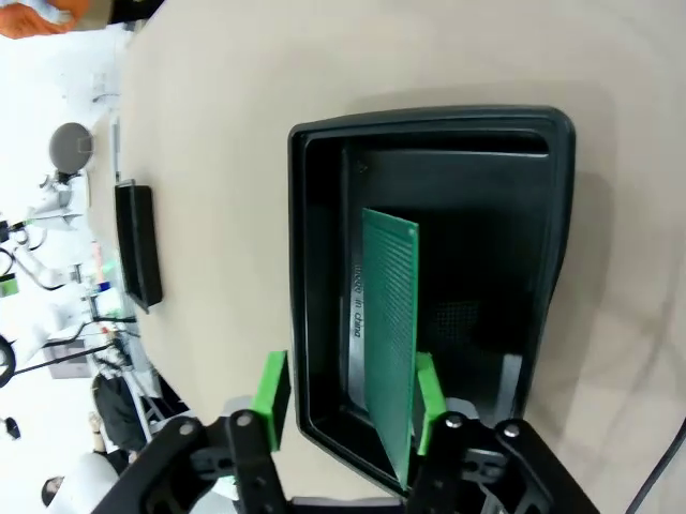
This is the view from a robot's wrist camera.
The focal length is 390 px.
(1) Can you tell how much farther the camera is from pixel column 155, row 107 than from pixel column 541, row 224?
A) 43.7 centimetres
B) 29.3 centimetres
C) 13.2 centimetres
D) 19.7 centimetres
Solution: B
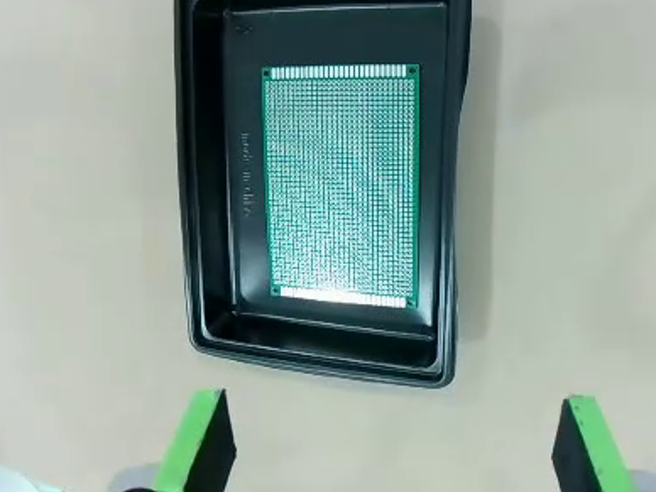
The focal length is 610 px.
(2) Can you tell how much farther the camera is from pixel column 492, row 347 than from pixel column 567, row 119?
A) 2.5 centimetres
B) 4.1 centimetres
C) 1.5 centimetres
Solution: B
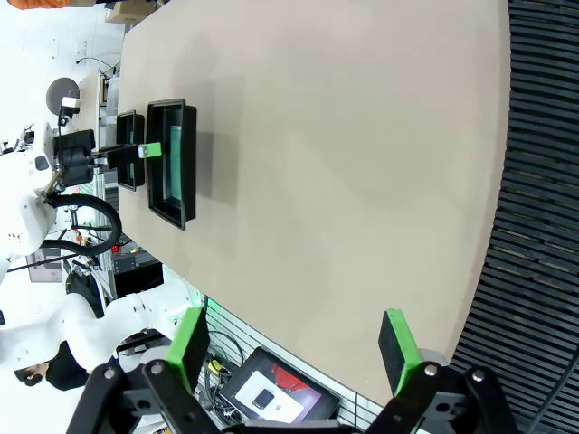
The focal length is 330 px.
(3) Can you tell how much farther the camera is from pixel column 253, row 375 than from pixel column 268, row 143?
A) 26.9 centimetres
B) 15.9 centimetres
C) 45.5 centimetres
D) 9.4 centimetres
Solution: A
